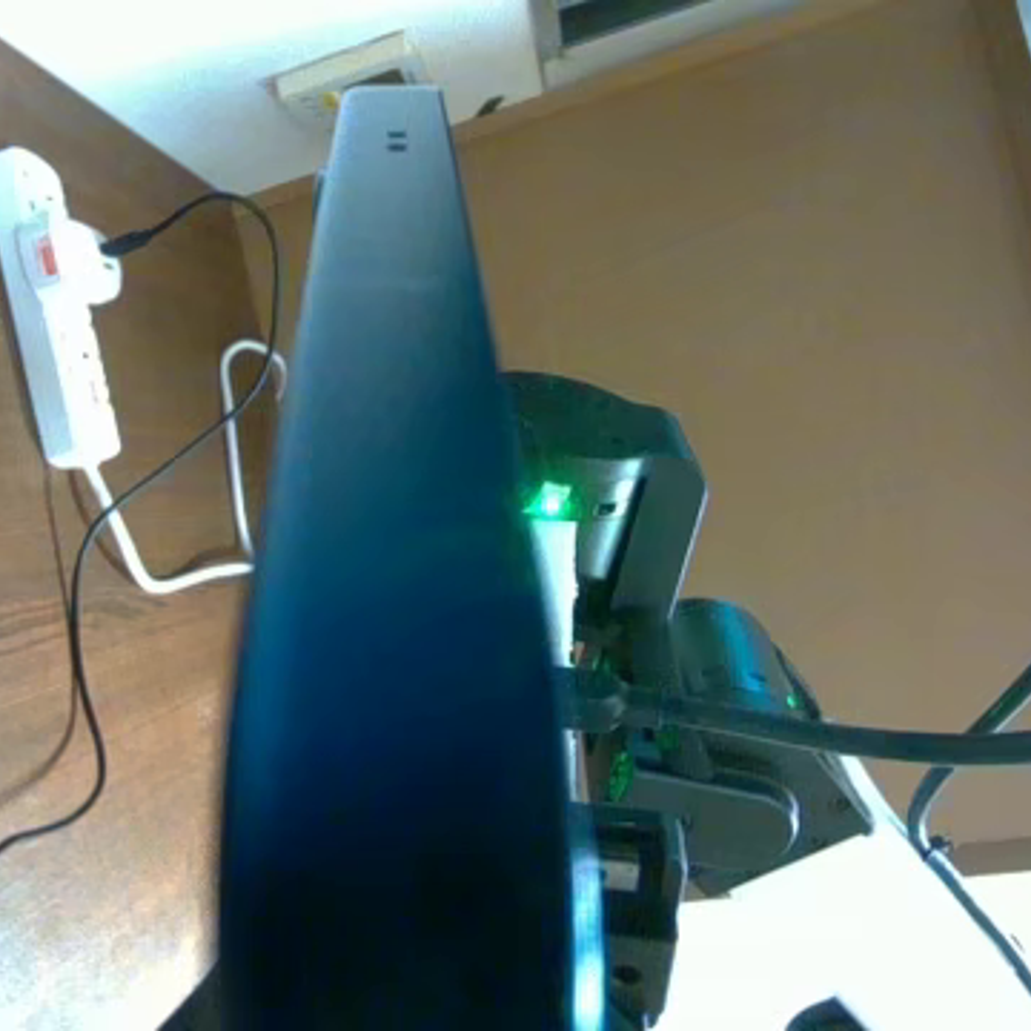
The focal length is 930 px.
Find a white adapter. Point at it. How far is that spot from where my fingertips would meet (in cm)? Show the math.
Where the fingertips would meet: pixel (396, 846), depth ≈ 9.5 cm
White adapter: pixel (64, 276), depth ≈ 57.3 cm
Ahead = object depth − fingertip depth = 57.3 − 9.5 = 47.8 cm
Right of the fingertips ≈ -21.0 cm
Down from the fingertips ≈ -18.3 cm
Total distance = √(ahead² + right² + down²) = √(47.8² + (-21.0)² + (-18.3)²) = 55.3 cm
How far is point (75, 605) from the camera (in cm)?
58.6
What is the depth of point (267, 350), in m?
1.01
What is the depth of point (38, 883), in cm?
49.5
